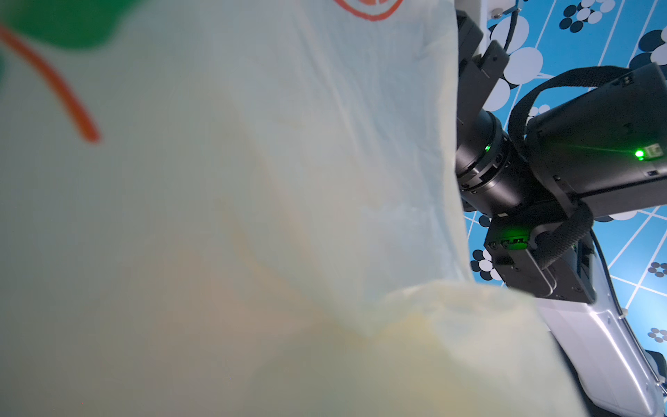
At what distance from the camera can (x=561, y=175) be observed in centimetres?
14.2

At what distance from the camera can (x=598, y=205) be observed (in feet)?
0.46

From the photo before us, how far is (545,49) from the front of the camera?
1.799 ft

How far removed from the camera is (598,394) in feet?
0.78

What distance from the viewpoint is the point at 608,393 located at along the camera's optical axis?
23.0cm

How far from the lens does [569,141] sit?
13.3 centimetres

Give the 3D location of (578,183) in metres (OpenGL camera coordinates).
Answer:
(0.138, 0.006, -0.139)

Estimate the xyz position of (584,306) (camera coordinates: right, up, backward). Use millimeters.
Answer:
(197, -87, -194)

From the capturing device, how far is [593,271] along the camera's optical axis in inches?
7.59

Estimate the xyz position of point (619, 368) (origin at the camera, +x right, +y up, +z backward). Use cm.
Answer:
(24.4, -14.7, -21.0)

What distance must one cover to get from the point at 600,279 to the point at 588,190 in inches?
4.54

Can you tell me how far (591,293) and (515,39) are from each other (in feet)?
2.04

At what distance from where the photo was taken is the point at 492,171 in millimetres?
163

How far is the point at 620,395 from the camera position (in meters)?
0.22
